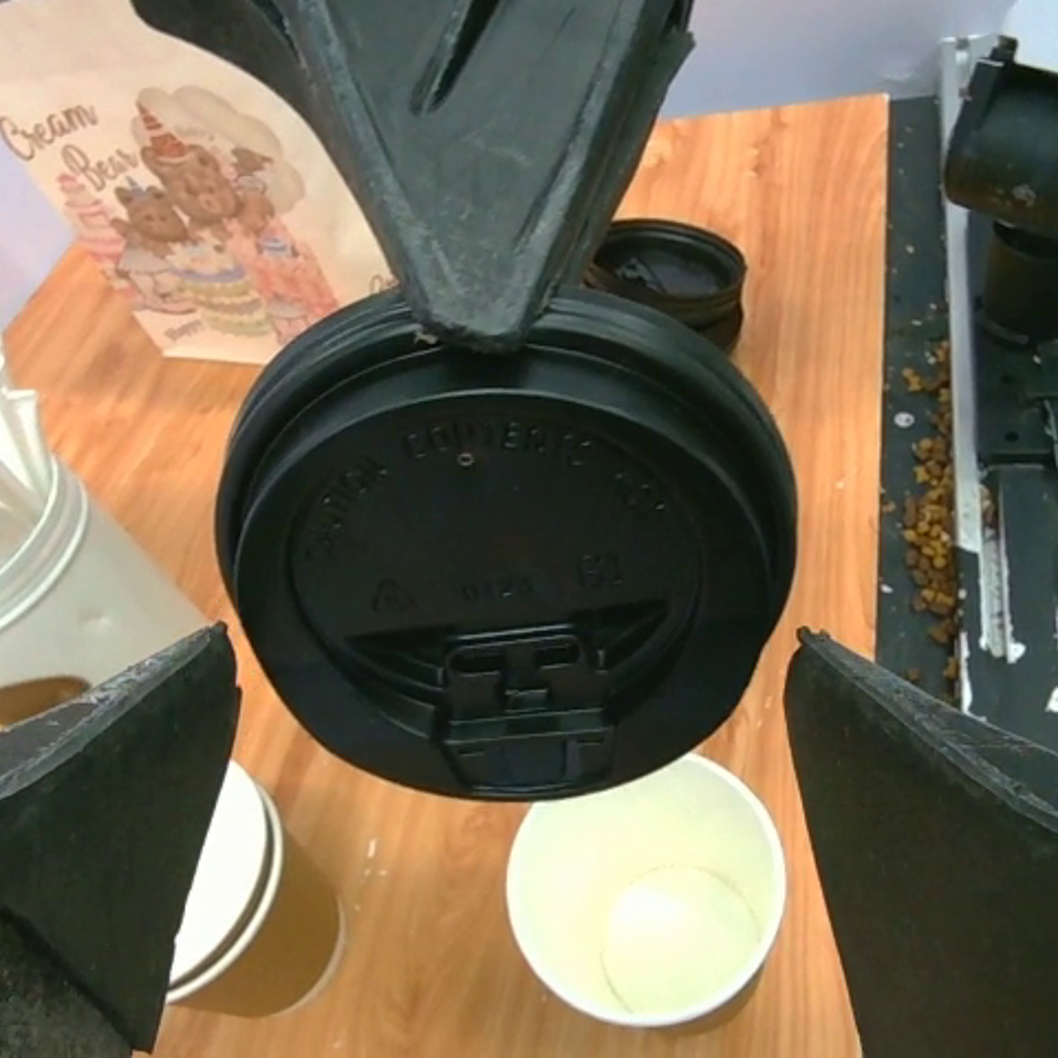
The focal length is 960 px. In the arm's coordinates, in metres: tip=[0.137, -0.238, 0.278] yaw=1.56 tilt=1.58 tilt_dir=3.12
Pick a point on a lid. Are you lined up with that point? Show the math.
Lid: at (505, 519)
Going straight down, the gripper lands at: (510, 649)
Gap right in the picture ~ 0.008 m
Gap up in the picture ~ 0.002 m
Picture right, in the arm's axes = (cos(yaw), sin(yaw)) = (cos(1.56), sin(1.56)) = (0.011, 1.000)
Picture up, in the arm's axes = (-sin(yaw), cos(yaw)) = (-1.000, 0.011)
Move = gap right * picture right + gap up * picture up = 0.008 * (0.011, 1.000) + 0.002 * (-1.000, 0.011) = (-0.002, 0.008) m
New position = tip + move = (0.137, -0.238) + (-0.002, 0.008) = (0.135, -0.230) m
Length of the move = sqrt((-0.002)**2 + 0.008**2) = 0.008 m
Lined up (within 0.02 m)? 0.008 < 0.02, so yes
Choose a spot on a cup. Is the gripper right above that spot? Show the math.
Cup: at (649, 871)
Going straight down, the gripper lands at: (510, 649)
Gap right in the picture ~ -0.022 m, ignoring height (the point only appears right of the landing spot because of the viewpoint)
Gap up in the picture ~ 0.058 m, ignoring height (the point only appears below the landing spot because of the viewpoint)
Picture right, in the arm's axes = (cos(yaw), sin(yaw)) = (cos(1.56), sin(1.56)) = (0.011, 1.000)
Picture up, in the arm's axes = (-sin(yaw), cos(yaw)) = (-1.000, 0.011)
Move = gap right * picture right + gap up * picture up = -0.022 * (0.011, 1.000) + 0.058 * (-1.000, 0.011) = (-0.058, -0.021) m
New position = tip + move = (0.137, -0.238) + (-0.058, -0.021) = (0.079, -0.259) m
Length of the move = sqrt((-0.058)**2 + (-0.021)**2) = 0.062 m
Lined up (within 0.02 m)? 0.062 >= 0.02, so no
